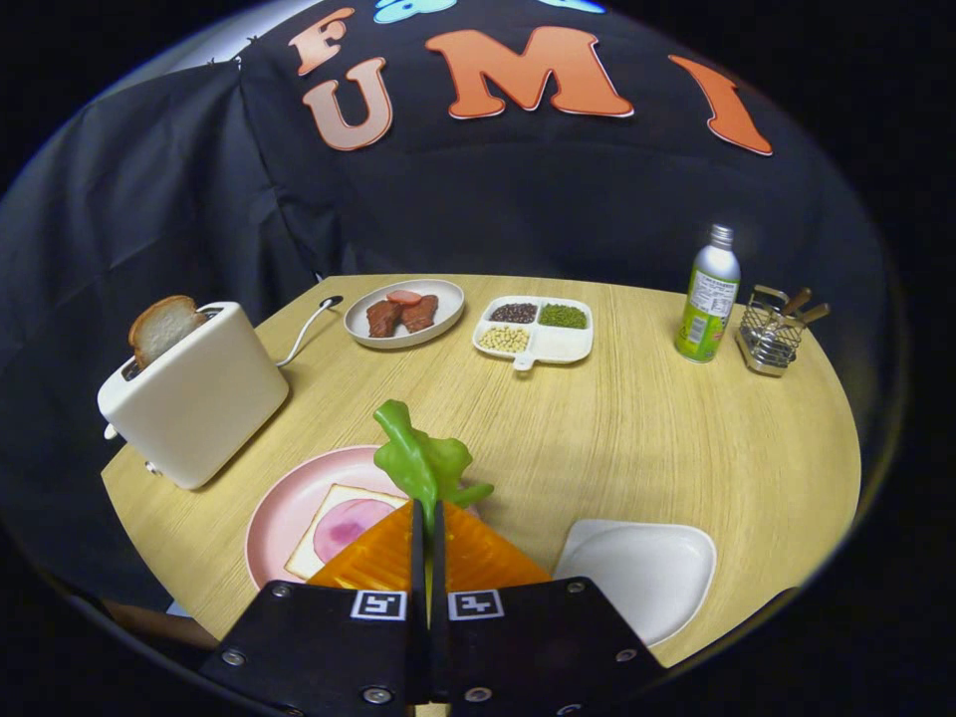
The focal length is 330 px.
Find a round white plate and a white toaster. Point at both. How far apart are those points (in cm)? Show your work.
Round white plate: pixel (445, 290), depth ≈ 56.3 cm
White toaster: pixel (184, 406), depth ≈ 27.5 cm
Gap in the image plane ≈ 35.7 cm
Depth gap = 56.3 − 27.5 = 28.8 cm
Total distance = √(gap in the image plane² + depth gap²) = √(35.7² + 28.8²) = 45.9 cm
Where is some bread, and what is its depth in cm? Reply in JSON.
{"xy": [170, 317], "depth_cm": 26.2}
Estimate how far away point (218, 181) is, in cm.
71.8
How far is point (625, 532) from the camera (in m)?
0.193
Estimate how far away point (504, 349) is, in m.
0.405
